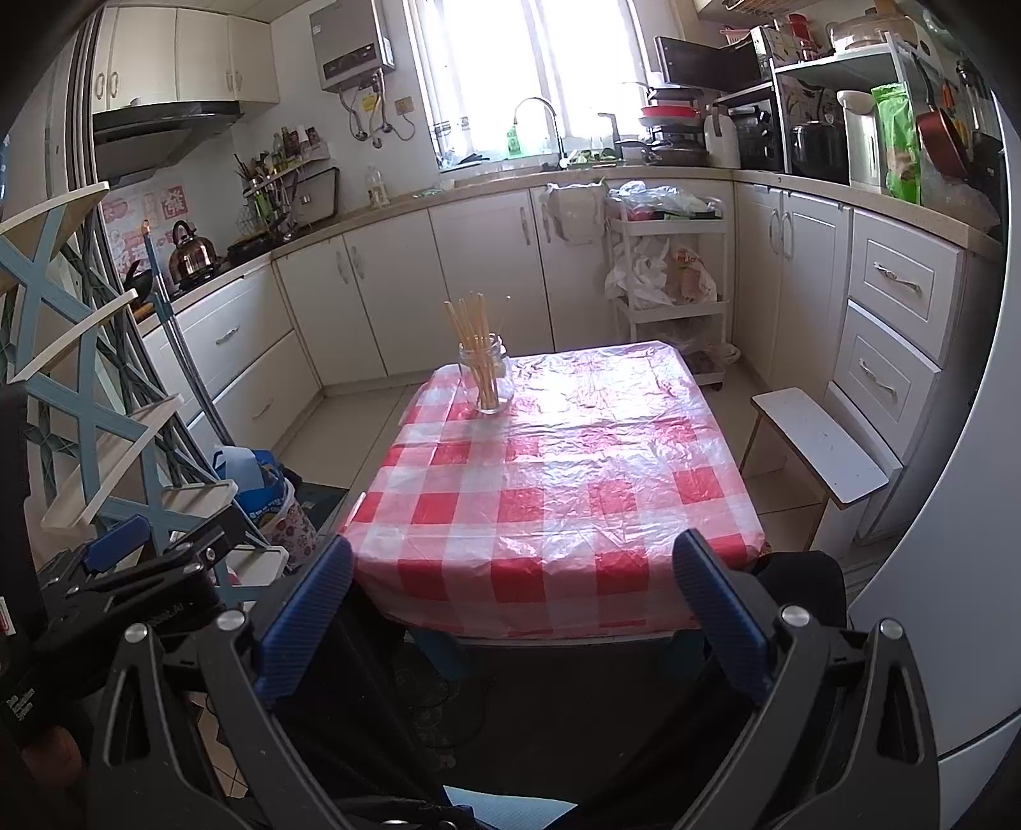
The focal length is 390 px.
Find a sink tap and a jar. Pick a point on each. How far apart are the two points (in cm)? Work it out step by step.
Sink tap: at (547, 105), depth ≈ 126.3 cm
Jar: at (487, 382), depth ≈ 62.5 cm
Difference across the image ≈ 133.1 cm
Depth difference = 126.3 - 62.5 = 63.8 cm
Straight-line distance = √(difference across the image² + depth difference²) = √(133.1² + 63.8²) = 147.6 cm
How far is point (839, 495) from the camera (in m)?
0.545
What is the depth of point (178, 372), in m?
0.923
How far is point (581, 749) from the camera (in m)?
0.525
